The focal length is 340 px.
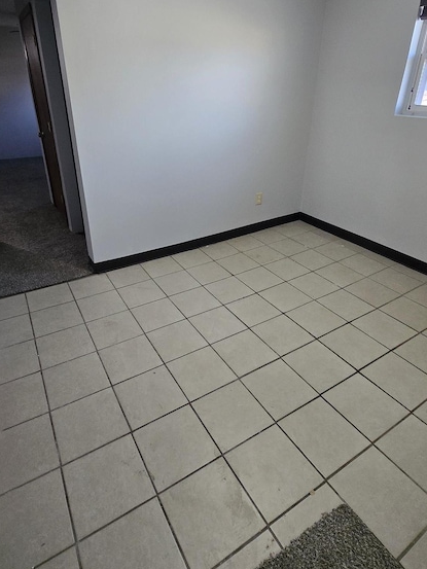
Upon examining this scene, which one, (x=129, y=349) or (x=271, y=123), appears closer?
(x=129, y=349)

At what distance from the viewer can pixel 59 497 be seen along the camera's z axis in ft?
4.93

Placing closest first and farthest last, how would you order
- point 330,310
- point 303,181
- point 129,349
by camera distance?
point 129,349 → point 330,310 → point 303,181

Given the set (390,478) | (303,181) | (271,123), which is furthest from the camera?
(303,181)

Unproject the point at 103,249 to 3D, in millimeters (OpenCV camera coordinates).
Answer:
(-946, -320, 2895)

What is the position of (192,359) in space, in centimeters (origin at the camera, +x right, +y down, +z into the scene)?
(-13, 43, 215)

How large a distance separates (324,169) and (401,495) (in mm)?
2950

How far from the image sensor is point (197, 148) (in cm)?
294

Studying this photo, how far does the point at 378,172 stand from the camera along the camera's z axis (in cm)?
310

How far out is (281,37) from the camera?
2.89m

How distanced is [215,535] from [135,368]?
92 cm

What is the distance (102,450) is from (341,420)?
116 cm

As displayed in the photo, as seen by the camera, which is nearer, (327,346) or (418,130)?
(327,346)

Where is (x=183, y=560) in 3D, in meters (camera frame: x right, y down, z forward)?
(-0.11, 0.96, 1.36)

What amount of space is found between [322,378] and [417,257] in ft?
5.75

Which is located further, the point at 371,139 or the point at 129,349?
the point at 371,139

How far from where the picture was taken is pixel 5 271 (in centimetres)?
297

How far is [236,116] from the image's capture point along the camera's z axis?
9.90ft

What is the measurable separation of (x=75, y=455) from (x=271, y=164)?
3031mm

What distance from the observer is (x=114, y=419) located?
1800 millimetres

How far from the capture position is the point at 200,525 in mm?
1448

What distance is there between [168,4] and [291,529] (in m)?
3.16

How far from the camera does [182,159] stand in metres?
2.92
